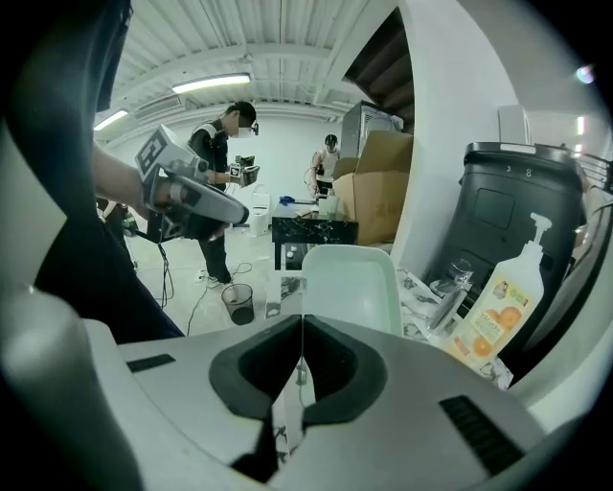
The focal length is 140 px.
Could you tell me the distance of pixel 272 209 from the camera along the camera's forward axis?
3216 millimetres

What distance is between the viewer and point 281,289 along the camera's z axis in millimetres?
322

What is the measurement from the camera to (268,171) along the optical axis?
292.0 centimetres

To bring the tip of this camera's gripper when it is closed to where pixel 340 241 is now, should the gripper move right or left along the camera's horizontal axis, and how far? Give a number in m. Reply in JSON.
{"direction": "right", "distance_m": 0.215}

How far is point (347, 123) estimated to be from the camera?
1440mm

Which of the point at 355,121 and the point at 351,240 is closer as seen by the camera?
the point at 351,240

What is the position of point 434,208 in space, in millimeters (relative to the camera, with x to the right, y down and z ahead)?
(715, -196, 645)

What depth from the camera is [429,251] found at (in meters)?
0.759

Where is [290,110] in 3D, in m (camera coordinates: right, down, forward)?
(-0.320, -2.727, 2.357)

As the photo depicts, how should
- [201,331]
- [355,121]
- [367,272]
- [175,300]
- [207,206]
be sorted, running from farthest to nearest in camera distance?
[355,121] → [175,300] → [201,331] → [207,206] → [367,272]

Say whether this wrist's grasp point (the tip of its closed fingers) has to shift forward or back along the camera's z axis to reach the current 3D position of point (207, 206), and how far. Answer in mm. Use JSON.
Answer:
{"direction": "forward", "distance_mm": 50}

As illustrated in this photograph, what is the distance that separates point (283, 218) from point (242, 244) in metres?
1.939

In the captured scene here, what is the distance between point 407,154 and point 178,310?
2110mm

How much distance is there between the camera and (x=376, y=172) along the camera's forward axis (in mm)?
764

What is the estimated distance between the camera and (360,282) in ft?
0.394

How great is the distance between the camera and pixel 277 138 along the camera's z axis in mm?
2695

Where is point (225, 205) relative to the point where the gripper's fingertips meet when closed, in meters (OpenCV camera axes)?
(-0.092, -0.099, 0.055)

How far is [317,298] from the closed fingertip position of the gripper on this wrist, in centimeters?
1.9

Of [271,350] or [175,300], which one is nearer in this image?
[271,350]

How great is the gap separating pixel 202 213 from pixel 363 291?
20.1 centimetres

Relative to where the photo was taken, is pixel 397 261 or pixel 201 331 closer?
pixel 397 261

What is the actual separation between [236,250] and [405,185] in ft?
7.512

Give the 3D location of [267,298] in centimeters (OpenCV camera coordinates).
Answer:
(-8.0, 11.5, 28.6)

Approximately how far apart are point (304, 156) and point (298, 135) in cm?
49.1

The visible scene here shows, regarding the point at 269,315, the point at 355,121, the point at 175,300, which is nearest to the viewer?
the point at 269,315

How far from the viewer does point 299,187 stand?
3.135 meters

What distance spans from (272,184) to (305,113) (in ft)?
5.567
